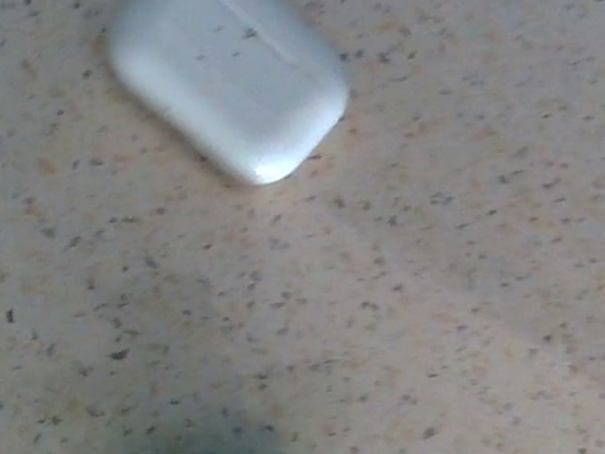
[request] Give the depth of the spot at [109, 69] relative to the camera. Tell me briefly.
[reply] The distance between the lens and the spot at [109, 69] is 17.2 centimetres.
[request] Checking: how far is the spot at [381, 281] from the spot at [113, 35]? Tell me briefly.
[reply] The distance of the spot at [381, 281] from the spot at [113, 35] is about 9.7 centimetres.
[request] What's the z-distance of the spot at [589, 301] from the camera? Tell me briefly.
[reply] The camera is separated from the spot at [589, 301] by 19.7 centimetres.
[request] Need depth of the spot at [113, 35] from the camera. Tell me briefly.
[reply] The camera is separated from the spot at [113, 35] by 15.9 centimetres.
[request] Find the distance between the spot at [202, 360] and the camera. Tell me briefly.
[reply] The spot at [202, 360] is at a depth of 16.8 centimetres.
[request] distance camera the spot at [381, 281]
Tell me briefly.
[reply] The spot at [381, 281] is at a depth of 18.2 centimetres.
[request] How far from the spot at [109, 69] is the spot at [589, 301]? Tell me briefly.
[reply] Taking depth into account, the spot at [589, 301] and the spot at [109, 69] are 16.2 centimetres apart.
